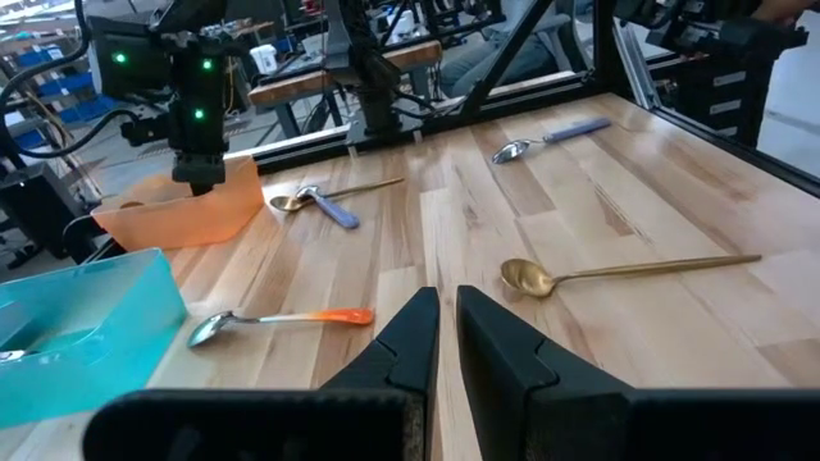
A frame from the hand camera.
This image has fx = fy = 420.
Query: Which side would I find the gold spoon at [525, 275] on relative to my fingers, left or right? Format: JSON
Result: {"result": "right"}
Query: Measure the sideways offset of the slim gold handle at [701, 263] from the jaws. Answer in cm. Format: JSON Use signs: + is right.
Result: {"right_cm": 19.5}
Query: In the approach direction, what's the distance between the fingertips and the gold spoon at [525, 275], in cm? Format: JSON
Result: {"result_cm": 18.7}
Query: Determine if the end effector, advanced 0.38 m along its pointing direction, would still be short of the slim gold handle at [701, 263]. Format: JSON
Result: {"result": false}
